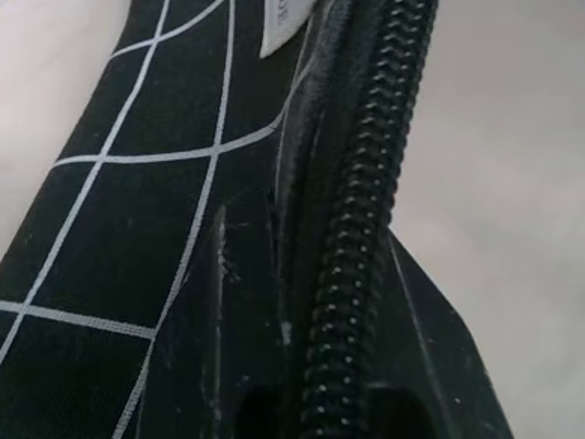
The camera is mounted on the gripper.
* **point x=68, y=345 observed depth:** 0.119 meters
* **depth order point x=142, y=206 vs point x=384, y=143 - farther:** point x=142, y=206
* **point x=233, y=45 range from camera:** 0.140 meters
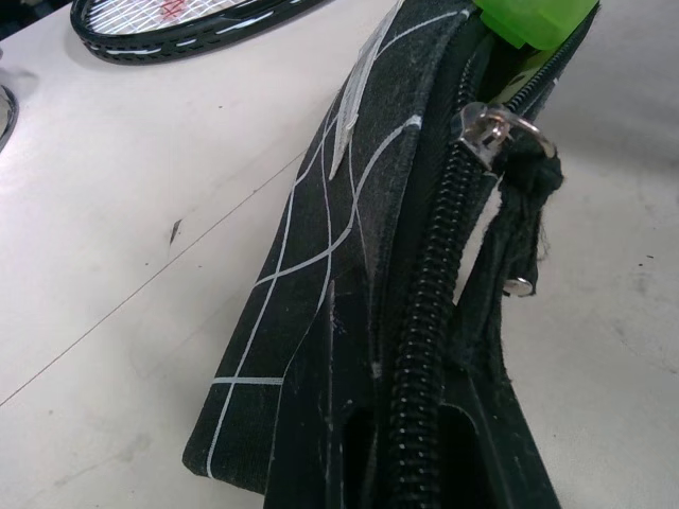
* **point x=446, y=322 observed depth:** 0.062 meters
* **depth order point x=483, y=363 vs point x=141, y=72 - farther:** point x=141, y=72
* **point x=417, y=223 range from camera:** 0.067 meters
